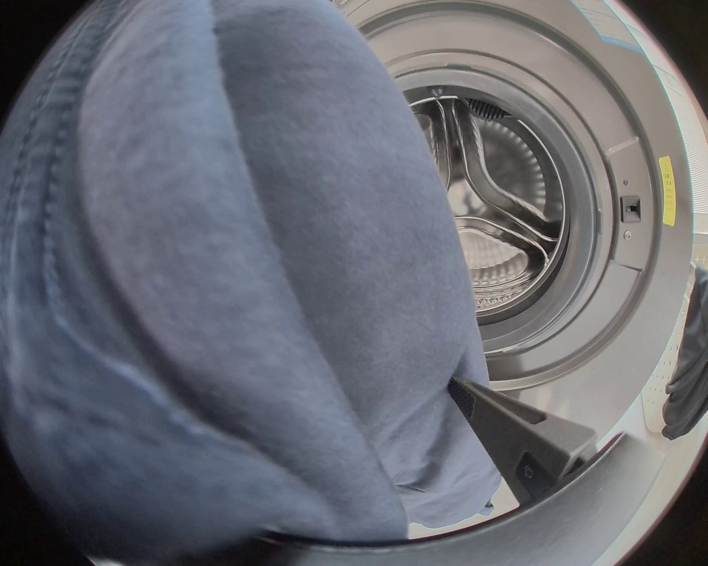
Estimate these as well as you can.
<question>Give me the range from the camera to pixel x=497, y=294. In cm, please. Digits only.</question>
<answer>39.4</answer>
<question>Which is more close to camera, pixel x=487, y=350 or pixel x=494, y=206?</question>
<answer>pixel x=487, y=350</answer>
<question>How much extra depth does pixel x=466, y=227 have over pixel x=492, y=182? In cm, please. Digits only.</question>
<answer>8.5</answer>
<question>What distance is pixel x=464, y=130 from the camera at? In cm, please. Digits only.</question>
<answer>29.6</answer>
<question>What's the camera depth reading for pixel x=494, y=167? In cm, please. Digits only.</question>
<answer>30.1</answer>
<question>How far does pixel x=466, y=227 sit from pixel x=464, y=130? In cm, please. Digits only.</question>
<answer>21.3</answer>
